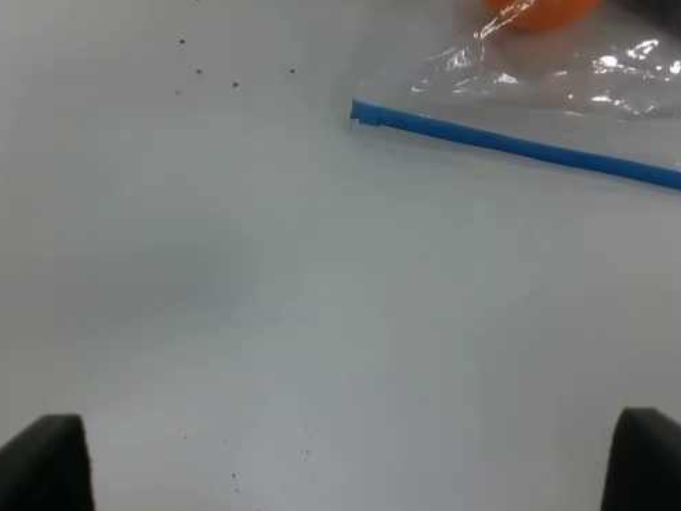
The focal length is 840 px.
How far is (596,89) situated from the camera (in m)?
0.298

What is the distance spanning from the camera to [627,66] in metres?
0.299

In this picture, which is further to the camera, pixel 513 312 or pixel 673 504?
pixel 513 312

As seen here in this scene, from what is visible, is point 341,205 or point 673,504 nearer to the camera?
point 673,504

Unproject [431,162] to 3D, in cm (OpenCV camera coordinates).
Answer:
(3.1, -3.2, 29.0)

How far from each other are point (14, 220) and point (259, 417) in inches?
4.07

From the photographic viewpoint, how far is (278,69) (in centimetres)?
29.2

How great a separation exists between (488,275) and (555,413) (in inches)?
2.01

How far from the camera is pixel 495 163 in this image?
0.962 ft

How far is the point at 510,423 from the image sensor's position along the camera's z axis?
27.9 cm

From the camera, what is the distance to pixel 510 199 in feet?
0.952

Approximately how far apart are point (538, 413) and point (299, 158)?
118 millimetres

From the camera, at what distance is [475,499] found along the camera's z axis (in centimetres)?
27.5

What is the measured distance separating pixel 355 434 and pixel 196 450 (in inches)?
2.04

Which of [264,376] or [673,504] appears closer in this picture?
[673,504]

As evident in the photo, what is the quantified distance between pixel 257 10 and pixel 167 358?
12.4 cm

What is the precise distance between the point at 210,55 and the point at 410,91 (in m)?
0.070

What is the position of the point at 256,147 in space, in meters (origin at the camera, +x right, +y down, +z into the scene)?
(-0.029, -0.037, 0.287)

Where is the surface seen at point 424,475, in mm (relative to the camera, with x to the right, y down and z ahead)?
(27, 72, 274)

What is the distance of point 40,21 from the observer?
288mm

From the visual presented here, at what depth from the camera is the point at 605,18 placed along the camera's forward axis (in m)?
0.301
